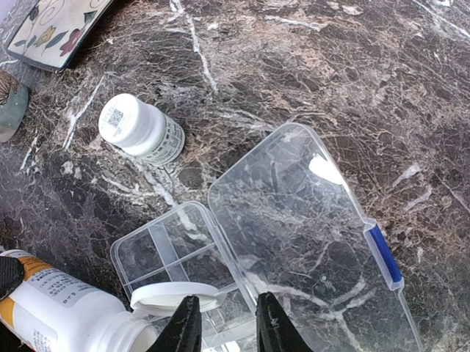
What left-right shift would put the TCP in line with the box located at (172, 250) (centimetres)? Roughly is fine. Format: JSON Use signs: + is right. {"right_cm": -3}
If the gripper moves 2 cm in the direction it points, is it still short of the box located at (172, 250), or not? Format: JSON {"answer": true}
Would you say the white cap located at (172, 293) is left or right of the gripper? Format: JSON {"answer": "left"}
